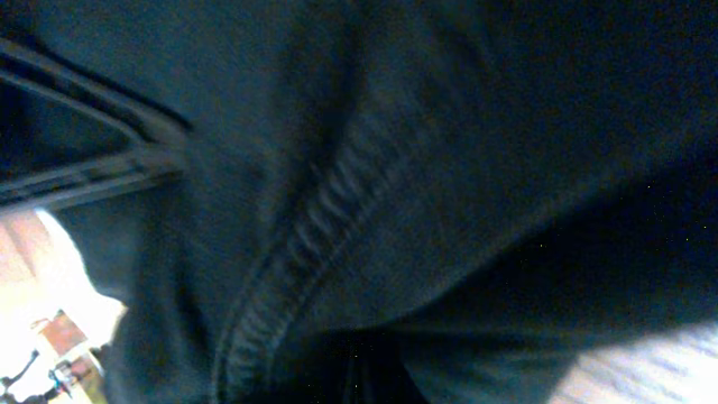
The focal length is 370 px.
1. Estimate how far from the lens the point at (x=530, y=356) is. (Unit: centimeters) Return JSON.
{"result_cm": 10.3}
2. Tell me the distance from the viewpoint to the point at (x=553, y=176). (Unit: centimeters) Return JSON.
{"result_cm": 9.4}
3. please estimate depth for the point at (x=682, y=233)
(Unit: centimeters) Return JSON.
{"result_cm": 8.3}
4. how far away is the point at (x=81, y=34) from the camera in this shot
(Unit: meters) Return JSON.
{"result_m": 0.142}
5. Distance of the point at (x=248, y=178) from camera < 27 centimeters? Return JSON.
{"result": true}
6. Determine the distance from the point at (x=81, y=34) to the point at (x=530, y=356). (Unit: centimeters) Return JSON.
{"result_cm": 19.7}
